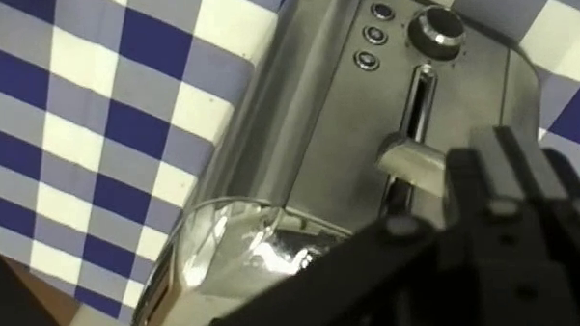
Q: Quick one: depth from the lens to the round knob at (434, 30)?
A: 34.0 cm from the camera.
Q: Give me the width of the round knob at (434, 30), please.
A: My estimate is 2.8 cm.
